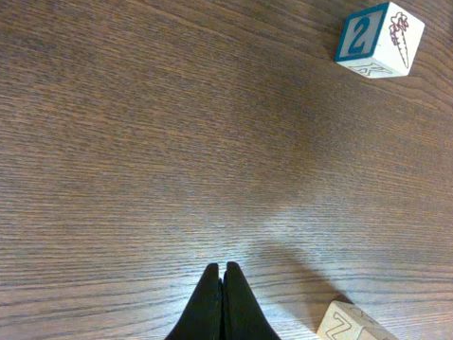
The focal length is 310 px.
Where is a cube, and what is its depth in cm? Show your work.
Location: (383, 30)
Endpoints: (344, 28), (416, 51)
Apparent size = sqrt((416 - 344)^2 + (51 - 28)^2) = 76 px
Actual size ≈ 4.2 cm
Depth = focal length * actual size / apparent size = 310 * 4.2 / 76 = 17.1 cm
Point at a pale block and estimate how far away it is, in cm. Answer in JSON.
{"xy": [345, 322], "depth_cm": 22.1}
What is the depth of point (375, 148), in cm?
21.9
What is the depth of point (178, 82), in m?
0.155
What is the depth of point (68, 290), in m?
0.154
